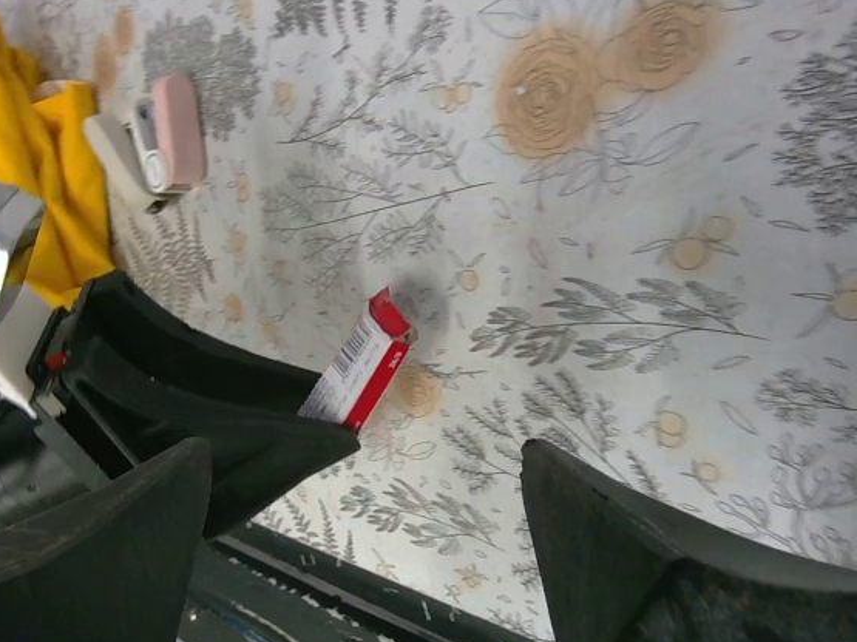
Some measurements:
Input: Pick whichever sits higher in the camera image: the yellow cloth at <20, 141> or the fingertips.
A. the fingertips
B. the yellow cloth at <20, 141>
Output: B
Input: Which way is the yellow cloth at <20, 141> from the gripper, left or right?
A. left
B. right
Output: A
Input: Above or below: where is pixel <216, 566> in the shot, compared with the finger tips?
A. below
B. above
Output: A
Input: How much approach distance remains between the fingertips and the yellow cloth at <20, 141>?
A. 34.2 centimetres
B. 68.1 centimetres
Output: A
